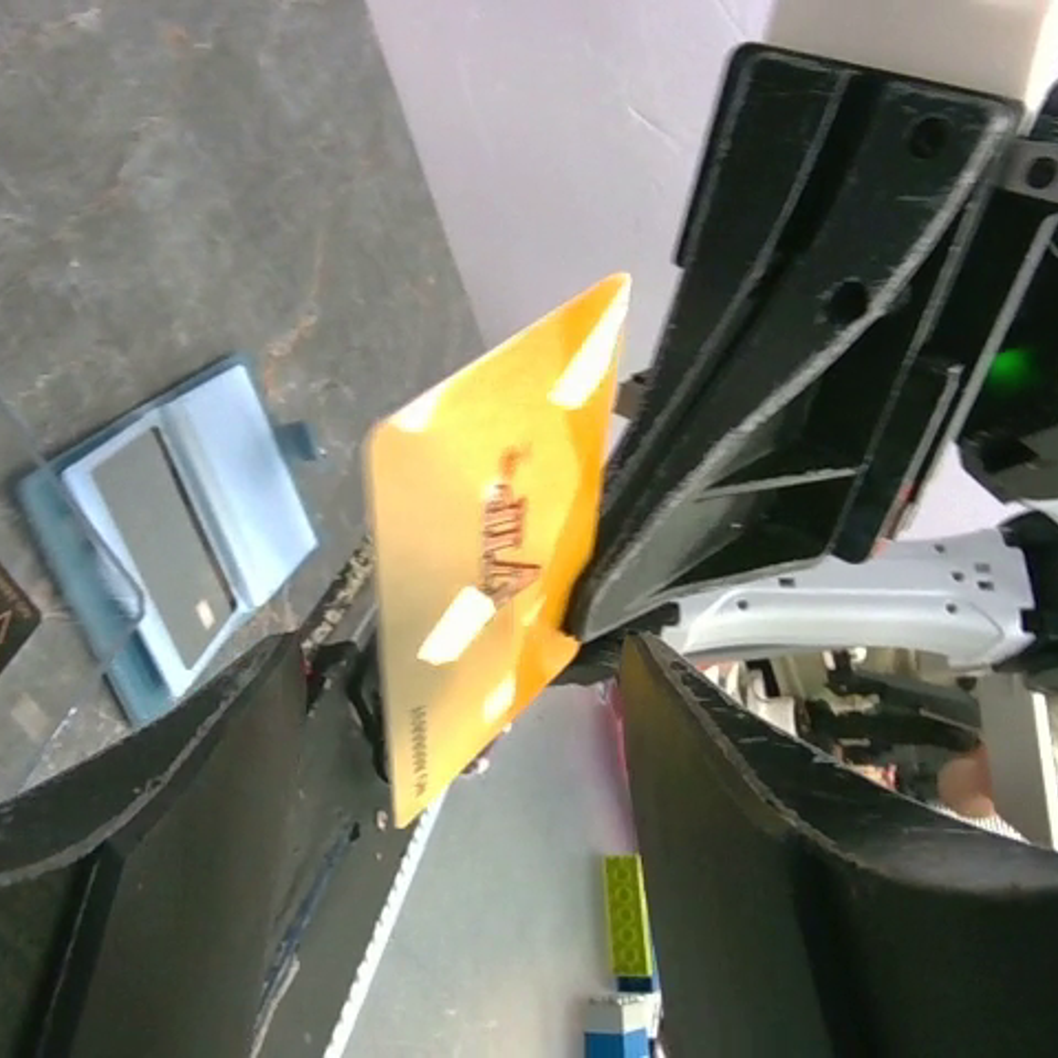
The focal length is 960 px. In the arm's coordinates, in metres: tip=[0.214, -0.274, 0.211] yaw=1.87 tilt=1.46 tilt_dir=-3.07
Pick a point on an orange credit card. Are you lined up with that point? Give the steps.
Orange credit card: pixel (488, 450)
Spot straight below the gripper: (447, 652)
Gap right in the image ≈ -0.019 m (as if seen from straight overhead; perspective puts the point's pixel right of the landing spot)
Gap up in the image ≈ 0.022 m
Image right, in the arm's axes = (cos(yaw), sin(yaw)) = (cos(1.87), sin(1.87)) = (-0.295, 0.956)
Image up, in the arm's axes = (-sin(yaw), cos(yaw)) = (-0.956, -0.295)
Move = gap right × image right + gap up × image up = -0.019 × (-0.295, 0.956) + 0.022 × (-0.956, -0.295) = (-0.015, -0.025) m
Target = tip + move = (0.214, -0.274) + (-0.015, -0.025) = (0.199, -0.299) m
Distance to move = √((-0.015)² + (-0.025)²) = 0.029 m
Lined up (within 0.02 m)? 0.029 ≥ 0.02, so no
